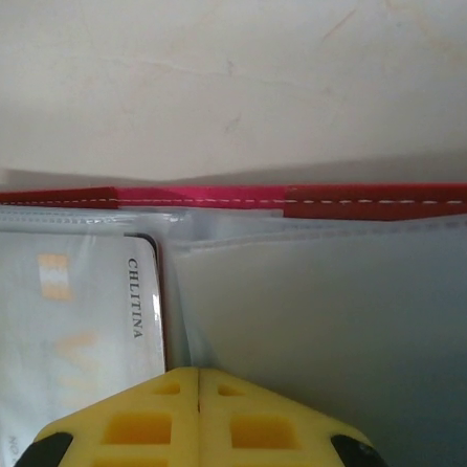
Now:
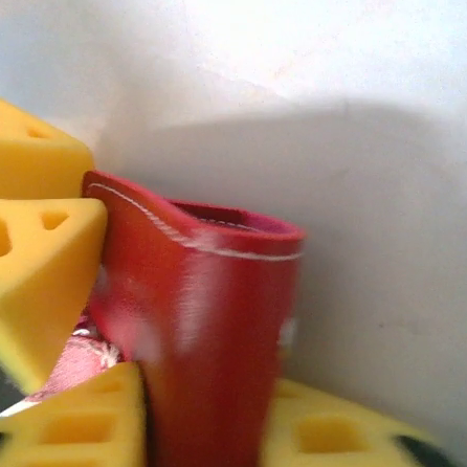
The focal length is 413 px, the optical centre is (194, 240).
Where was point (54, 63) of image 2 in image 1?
out of view
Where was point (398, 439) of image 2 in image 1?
on the gripper
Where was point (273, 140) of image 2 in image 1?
[174, 107]
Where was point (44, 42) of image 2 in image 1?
out of view
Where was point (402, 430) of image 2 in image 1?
on the gripper
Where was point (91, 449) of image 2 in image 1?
on the gripper
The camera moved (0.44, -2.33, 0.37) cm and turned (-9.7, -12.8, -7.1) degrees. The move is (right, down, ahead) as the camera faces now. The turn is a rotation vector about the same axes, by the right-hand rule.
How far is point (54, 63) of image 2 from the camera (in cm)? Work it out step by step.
Match in image 1: out of view, so can't triangulate
Estimated depth ≈ 12.0 cm
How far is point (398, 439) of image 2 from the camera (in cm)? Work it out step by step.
Match in image 1: it moves with the camera, so can't triangulate
Estimated depth ≈ 6.2 cm
